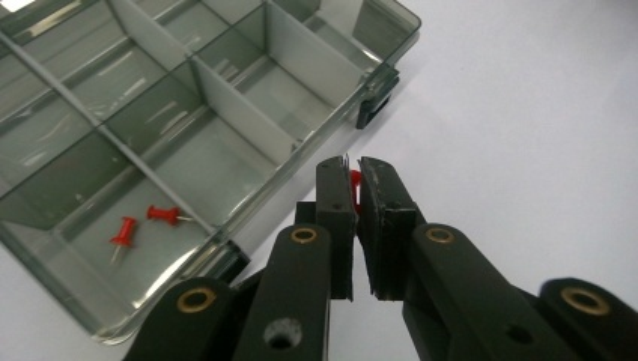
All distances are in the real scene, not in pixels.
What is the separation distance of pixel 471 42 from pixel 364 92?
0.12m

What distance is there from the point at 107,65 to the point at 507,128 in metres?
0.24

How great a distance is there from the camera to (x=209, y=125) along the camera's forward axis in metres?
0.18

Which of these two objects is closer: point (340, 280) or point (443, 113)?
point (340, 280)

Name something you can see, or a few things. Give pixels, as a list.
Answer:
- red push pin [354,187]

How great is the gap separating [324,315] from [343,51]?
0.18 m

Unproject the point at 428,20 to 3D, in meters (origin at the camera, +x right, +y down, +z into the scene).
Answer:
(0.077, -0.111, 0.225)

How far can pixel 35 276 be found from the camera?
0.11 metres

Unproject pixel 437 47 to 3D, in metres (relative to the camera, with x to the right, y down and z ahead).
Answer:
(0.080, -0.089, 0.218)

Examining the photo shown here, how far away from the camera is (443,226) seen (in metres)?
0.08

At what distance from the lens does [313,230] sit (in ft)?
0.24

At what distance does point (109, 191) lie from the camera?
0.16 m

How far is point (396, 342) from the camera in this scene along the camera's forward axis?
158 millimetres

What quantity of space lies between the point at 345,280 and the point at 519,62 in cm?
22.4

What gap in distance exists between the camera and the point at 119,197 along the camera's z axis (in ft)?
0.52

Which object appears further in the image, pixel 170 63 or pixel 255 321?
pixel 170 63

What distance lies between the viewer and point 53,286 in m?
0.11

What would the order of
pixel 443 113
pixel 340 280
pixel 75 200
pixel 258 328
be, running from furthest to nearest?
pixel 443 113, pixel 75 200, pixel 340 280, pixel 258 328
